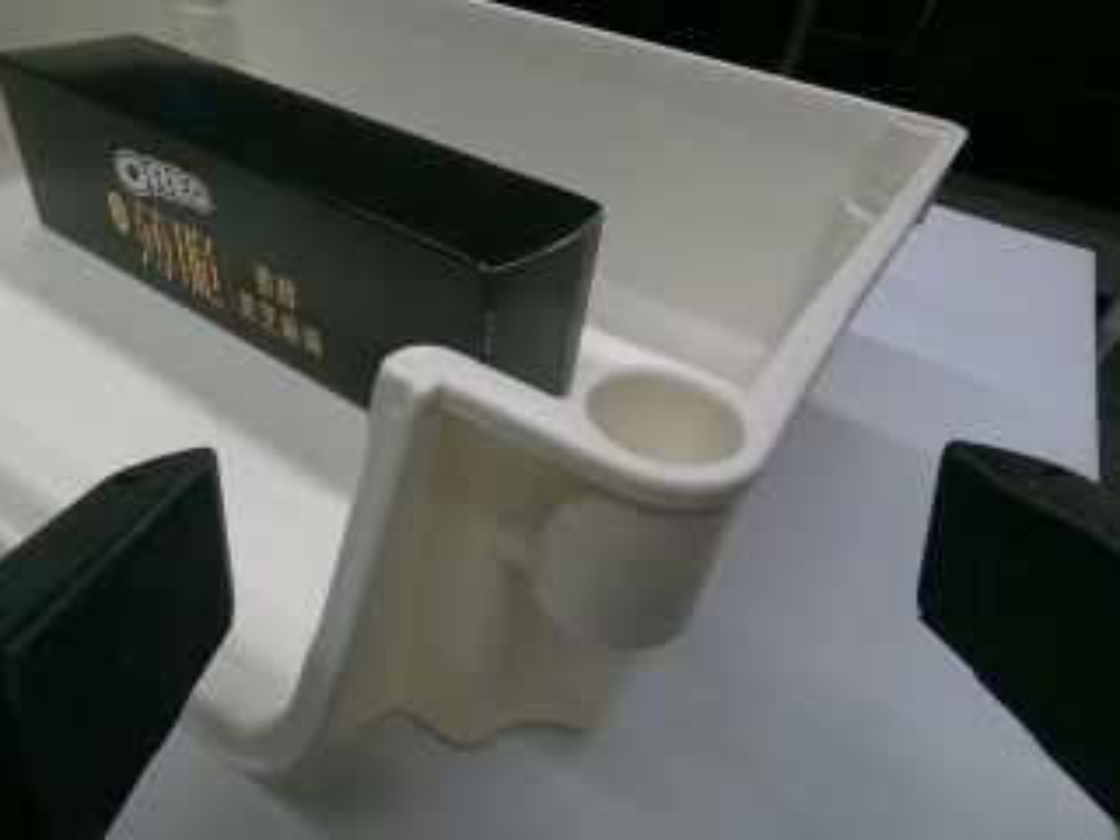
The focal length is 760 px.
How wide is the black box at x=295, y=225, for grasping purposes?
69 millimeters.
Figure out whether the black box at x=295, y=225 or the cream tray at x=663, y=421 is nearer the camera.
The cream tray.
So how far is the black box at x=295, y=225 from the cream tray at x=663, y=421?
126 millimeters.
